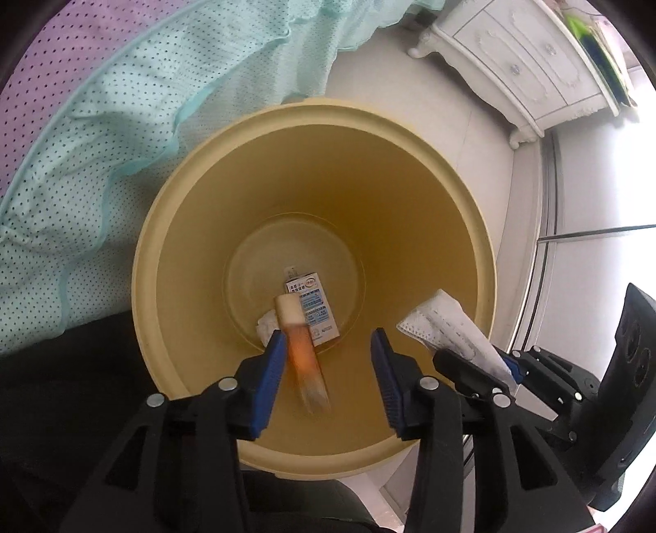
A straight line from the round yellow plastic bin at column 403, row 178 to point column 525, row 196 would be 60 cm long.
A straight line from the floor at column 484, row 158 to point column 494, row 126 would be 19 cm long.
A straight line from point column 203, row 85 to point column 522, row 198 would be 77 cm long.
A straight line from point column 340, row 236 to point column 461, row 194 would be 24 cm long.
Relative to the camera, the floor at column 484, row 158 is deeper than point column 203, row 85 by 44 cm.
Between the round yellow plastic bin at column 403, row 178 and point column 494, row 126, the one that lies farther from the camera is point column 494, row 126.
